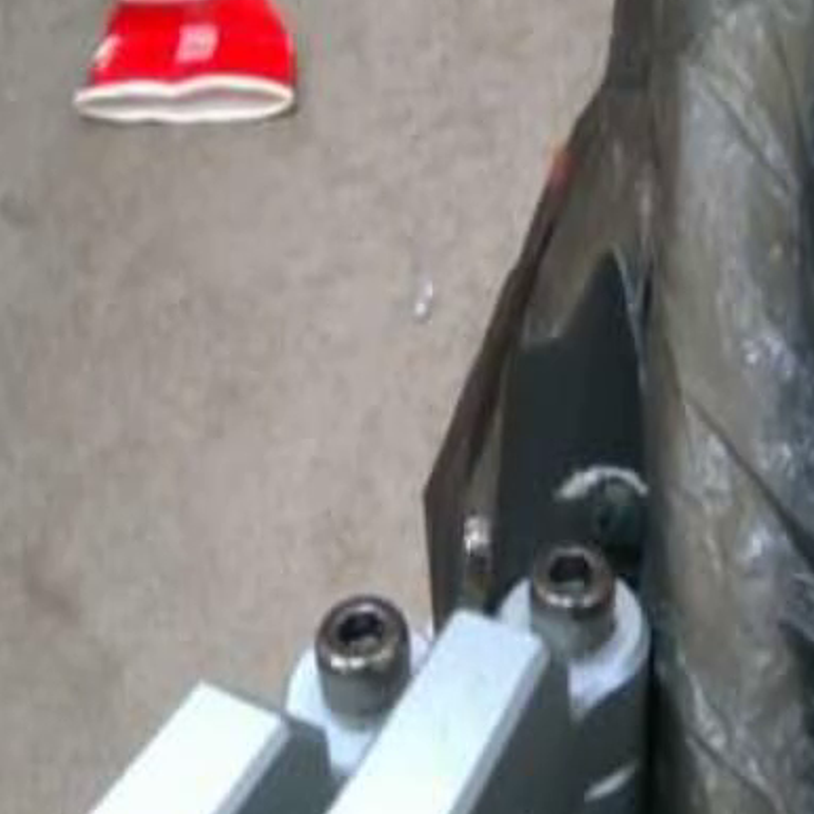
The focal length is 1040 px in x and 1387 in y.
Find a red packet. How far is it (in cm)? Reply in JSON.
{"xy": [192, 53], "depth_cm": 77.5}
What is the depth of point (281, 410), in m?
0.61
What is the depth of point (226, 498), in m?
0.57
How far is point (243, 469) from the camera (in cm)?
58.4
